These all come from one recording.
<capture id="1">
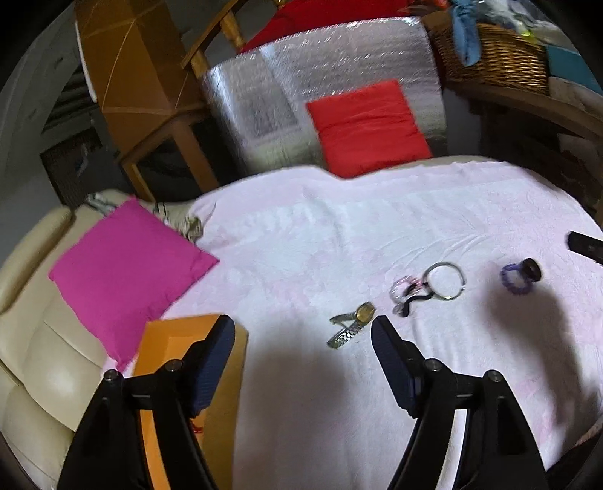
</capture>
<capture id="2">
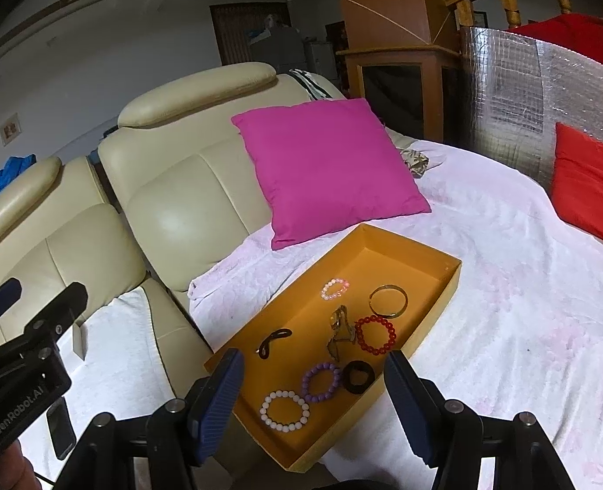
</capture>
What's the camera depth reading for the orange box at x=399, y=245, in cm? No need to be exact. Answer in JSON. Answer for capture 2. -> {"estimate_cm": 44}
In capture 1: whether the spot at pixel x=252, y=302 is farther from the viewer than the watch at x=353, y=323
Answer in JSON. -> {"estimate": true}
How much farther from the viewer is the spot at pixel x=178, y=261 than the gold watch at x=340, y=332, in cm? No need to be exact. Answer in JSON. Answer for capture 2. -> {"estimate_cm": 20}
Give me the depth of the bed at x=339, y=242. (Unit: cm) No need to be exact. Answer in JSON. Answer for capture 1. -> {"estimate_cm": 44}
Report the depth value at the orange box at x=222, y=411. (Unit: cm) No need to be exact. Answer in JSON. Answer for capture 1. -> {"estimate_cm": 23}
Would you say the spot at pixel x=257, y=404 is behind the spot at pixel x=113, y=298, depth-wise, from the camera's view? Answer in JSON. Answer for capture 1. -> {"estimate": false}
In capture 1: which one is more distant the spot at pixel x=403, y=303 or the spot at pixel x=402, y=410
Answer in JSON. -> {"estimate": "spot at pixel x=403, y=303"}
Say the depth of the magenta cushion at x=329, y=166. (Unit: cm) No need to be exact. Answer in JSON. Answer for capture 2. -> {"estimate_cm": 58}
